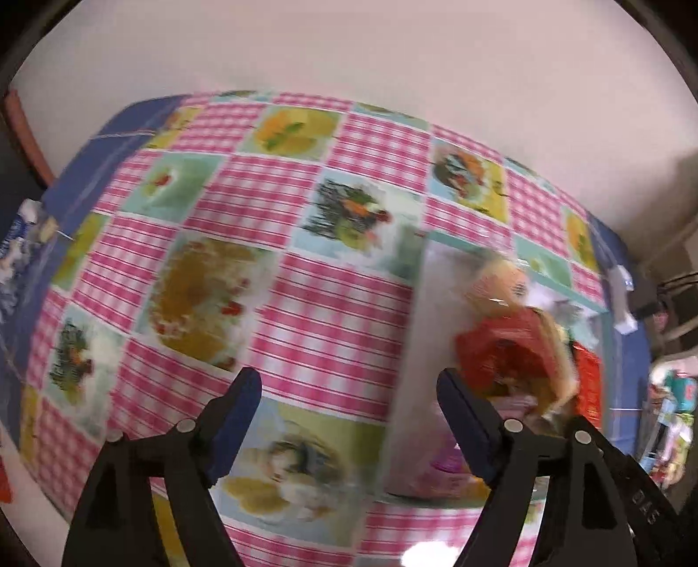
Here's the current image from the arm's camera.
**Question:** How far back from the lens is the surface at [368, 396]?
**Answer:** approx. 7.7 inches

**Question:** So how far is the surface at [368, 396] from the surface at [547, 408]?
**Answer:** approx. 5.7 inches

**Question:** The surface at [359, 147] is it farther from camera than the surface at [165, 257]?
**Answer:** yes

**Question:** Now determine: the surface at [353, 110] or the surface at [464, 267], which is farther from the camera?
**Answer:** the surface at [353, 110]

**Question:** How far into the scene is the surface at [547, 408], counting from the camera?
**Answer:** approx. 5.8 inches

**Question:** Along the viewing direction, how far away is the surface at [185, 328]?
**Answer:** approx. 7.8 inches

